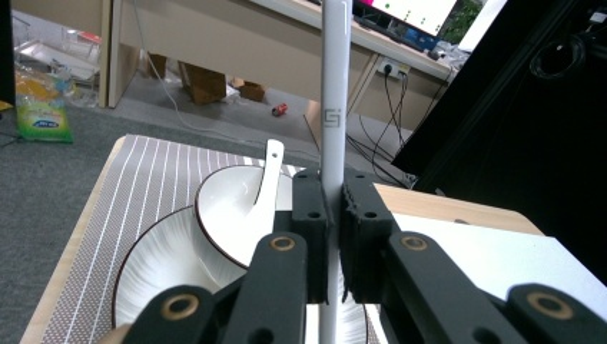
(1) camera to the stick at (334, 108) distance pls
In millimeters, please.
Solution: 91 mm
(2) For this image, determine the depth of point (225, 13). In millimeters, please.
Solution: 1360 mm
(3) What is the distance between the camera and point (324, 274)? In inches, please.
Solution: 3.3 in
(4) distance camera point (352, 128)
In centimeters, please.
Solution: 248.7 cm
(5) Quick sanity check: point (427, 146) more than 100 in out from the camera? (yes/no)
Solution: no
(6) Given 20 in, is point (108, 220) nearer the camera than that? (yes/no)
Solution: yes
